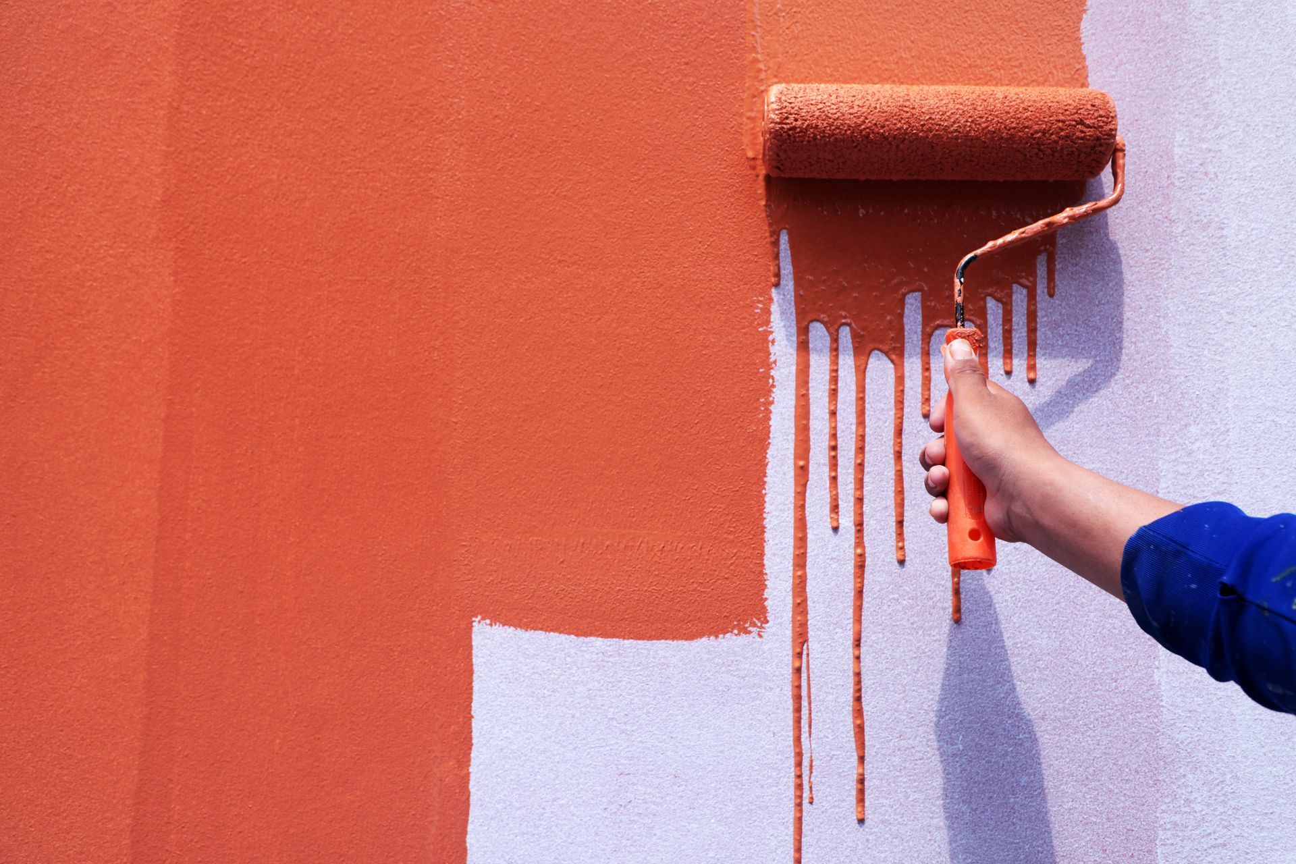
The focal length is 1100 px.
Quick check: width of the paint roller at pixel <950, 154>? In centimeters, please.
25.3 cm.
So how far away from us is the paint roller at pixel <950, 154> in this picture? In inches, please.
31.4 in.
